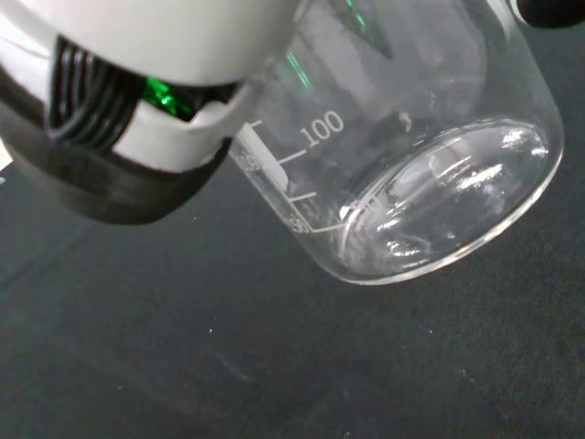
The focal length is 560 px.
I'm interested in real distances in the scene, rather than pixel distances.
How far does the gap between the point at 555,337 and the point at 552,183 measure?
7.3 centimetres

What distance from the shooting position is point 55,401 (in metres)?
0.24

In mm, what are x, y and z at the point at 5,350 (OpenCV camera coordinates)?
(-148, 67, 288)

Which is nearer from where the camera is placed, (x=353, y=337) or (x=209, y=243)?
(x=353, y=337)

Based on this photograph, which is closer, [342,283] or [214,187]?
[342,283]

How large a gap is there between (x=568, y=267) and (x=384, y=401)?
73mm

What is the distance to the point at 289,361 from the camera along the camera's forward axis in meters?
0.20

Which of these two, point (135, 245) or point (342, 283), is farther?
point (135, 245)

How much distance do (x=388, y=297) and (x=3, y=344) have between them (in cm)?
21.0

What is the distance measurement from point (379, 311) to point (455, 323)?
0.03 m

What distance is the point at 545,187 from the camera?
0.695 ft

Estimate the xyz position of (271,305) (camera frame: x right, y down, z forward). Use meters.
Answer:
(-0.009, 0.035, 0.228)

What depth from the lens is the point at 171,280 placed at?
273 mm

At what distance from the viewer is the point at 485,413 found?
0.507 ft

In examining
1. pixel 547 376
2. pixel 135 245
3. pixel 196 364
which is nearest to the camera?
pixel 547 376

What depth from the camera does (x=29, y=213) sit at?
1.399 feet

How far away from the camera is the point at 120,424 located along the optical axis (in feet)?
0.69

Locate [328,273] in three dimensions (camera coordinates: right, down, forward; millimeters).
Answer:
(14, 22, 227)

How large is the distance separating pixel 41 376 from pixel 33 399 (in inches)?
0.51

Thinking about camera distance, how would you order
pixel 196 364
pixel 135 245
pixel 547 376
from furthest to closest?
pixel 135 245 > pixel 196 364 > pixel 547 376

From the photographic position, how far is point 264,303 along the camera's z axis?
0.23 meters

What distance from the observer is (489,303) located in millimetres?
183

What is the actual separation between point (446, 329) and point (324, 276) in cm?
6.0
